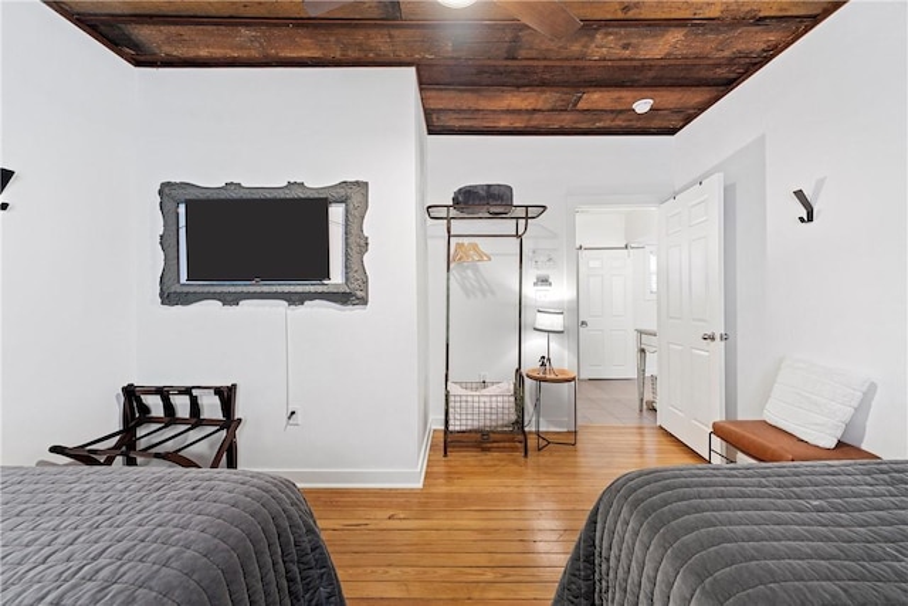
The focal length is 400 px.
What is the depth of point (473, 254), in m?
3.455
